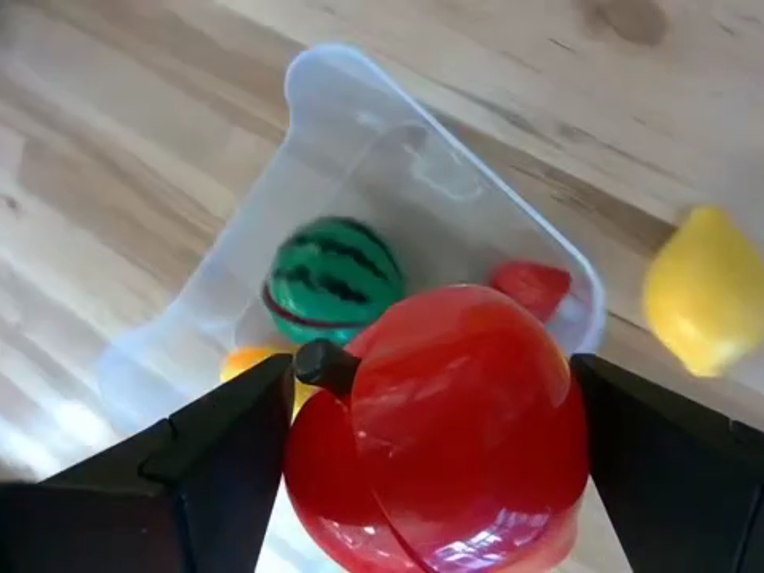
Q1. In the photo, is the dark green melon further right or further left than the yellow lemon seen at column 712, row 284? Return JSON.
A1. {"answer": "left"}

Q2. Is the yellow lemon more than 3 centimeters wide from edge to edge? Return JSON.
A2. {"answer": true}

